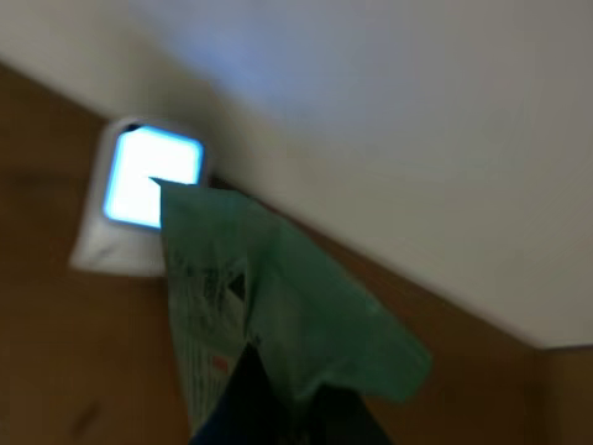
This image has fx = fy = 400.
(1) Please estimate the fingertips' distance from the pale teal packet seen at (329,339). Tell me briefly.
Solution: The distance separating the pale teal packet seen at (329,339) from the fingertips is 0.024 m.
